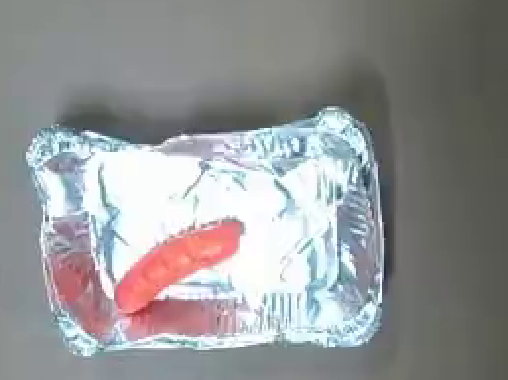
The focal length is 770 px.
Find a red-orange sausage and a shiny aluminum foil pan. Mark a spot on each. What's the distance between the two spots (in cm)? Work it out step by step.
Red-orange sausage: at (180, 266), depth ~ 53.2 cm
Shiny aluminum foil pan: at (333, 176), depth ~ 51.4 cm
Gap across the image ~ 12.1 cm
Depth gap = 53.2 - 51.4 = 1.8 cm
Total distance = sqrt(gap across the image**2 + depth gap**2) = sqrt(12.1**2 + 1.8**2) = 12.2 cm
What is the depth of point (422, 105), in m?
0.521
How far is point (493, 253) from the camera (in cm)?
54.1
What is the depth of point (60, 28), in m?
0.515
